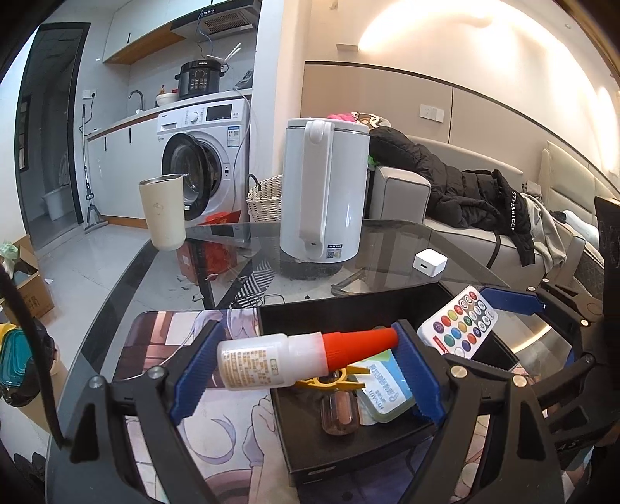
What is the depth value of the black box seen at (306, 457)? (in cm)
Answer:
~12.4 centimeters.
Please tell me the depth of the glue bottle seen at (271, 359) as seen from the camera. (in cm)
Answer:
~9.2 centimeters.
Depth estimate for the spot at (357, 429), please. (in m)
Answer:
~0.146 meters.
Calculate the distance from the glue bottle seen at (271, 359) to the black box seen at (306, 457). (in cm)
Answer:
~10.5 centimeters.
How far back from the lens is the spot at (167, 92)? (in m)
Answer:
~1.379 meters.
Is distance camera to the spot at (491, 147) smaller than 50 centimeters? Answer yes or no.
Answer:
No.
